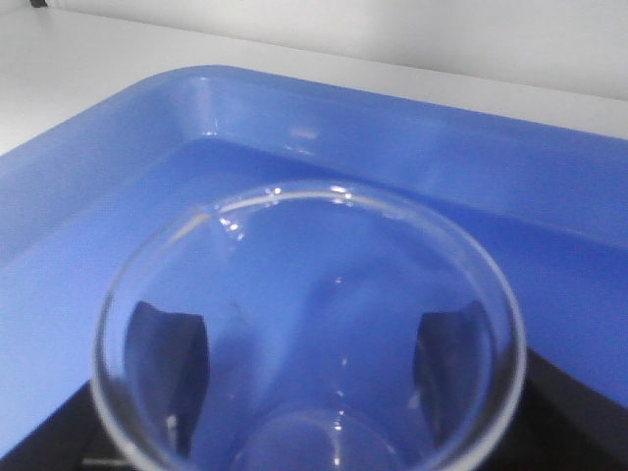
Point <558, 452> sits 6.6 cm from the camera.
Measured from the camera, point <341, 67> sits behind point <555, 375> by 24.4 cm.
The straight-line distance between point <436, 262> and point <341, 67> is 20.6 cm.
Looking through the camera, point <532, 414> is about 7.3 cm away.
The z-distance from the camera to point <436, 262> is 15.0 cm.
